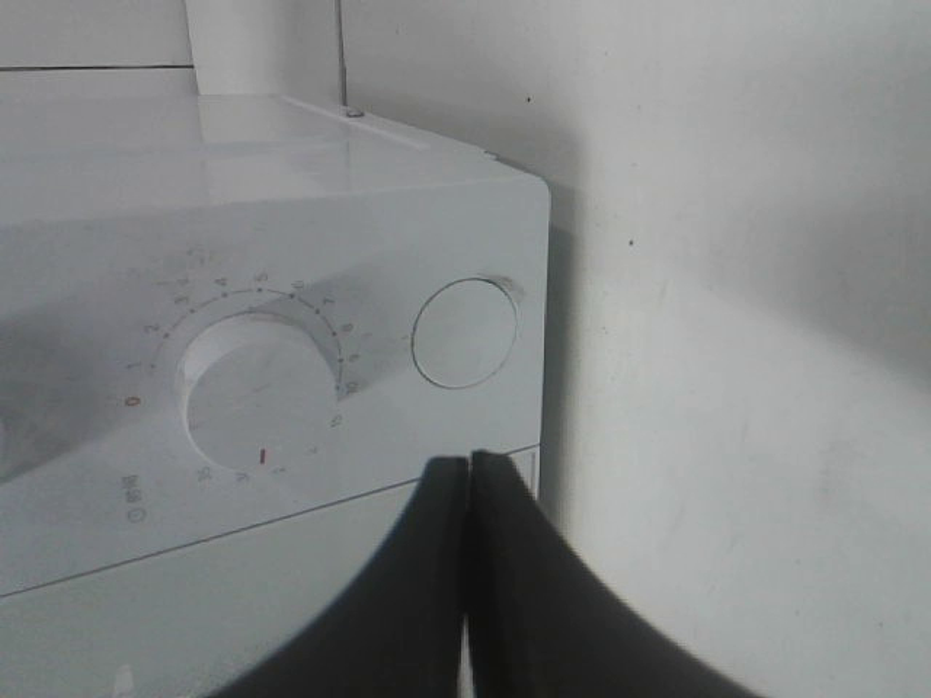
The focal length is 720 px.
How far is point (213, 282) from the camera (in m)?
0.181
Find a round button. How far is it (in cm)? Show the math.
Location: (467, 326)
Edges: (464, 279), (464, 387)
Size in pixels = 387 - 279 = 108 px
Actual size ~ 3.5 cm
Depth = focal length * actual size / size in pixels = 720 * 3.5 / 108 = 23.3 cm
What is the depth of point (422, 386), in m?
0.219
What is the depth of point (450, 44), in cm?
30.6
